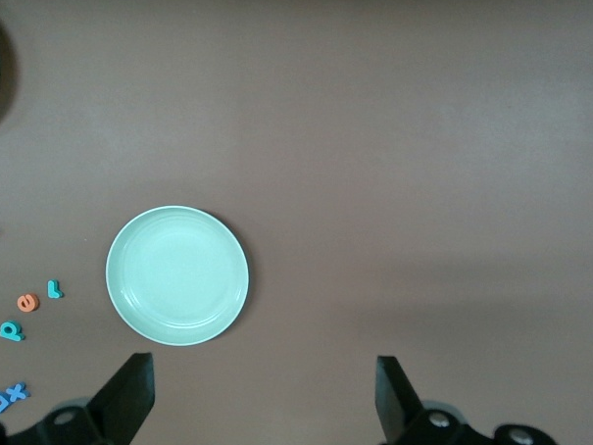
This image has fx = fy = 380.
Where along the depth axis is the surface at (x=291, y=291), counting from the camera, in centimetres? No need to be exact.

55 centimetres

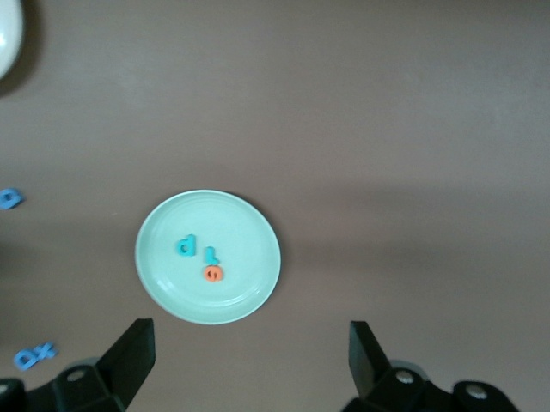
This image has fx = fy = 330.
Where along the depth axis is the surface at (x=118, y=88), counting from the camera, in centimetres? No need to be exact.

43 centimetres

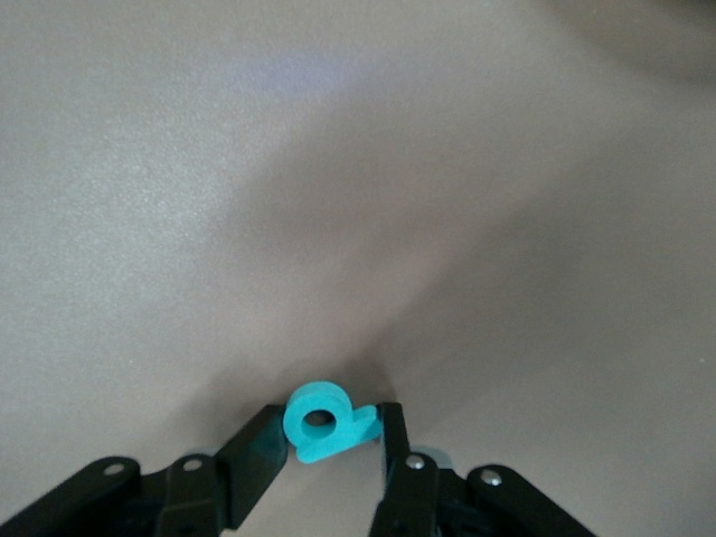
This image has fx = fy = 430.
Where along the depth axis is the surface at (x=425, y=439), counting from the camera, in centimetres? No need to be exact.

16 centimetres

